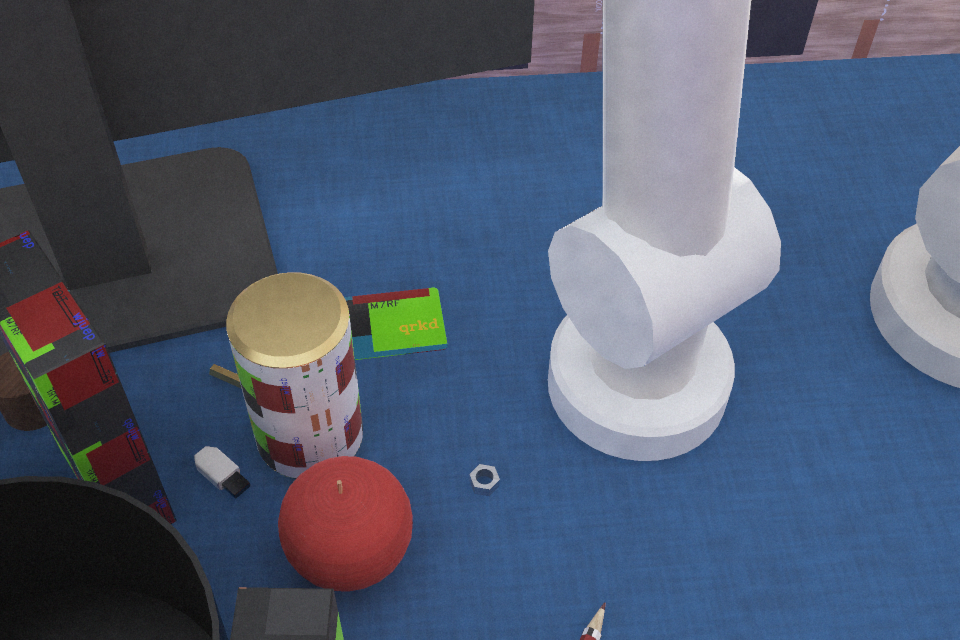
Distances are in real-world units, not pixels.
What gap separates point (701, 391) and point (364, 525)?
0.739ft

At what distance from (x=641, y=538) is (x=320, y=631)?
0.28 m

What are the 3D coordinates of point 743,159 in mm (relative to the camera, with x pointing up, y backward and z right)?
(123, -865, 202)

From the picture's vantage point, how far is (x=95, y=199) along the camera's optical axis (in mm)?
708

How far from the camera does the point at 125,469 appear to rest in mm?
602

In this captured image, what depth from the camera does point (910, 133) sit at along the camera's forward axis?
0.89m

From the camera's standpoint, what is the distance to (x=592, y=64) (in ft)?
3.80

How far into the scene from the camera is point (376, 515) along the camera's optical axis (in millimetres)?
598

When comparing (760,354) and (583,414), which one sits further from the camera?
(760,354)

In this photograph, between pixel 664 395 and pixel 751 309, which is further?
pixel 751 309

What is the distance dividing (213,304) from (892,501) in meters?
0.45

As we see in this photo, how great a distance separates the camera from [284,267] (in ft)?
2.59

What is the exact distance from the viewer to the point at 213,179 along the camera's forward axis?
829mm

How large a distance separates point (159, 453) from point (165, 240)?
170mm

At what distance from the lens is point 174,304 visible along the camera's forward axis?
754 millimetres

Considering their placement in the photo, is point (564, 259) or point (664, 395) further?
point (664, 395)

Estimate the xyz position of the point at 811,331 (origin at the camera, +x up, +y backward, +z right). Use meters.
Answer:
(-0.008, -0.760, 0.224)
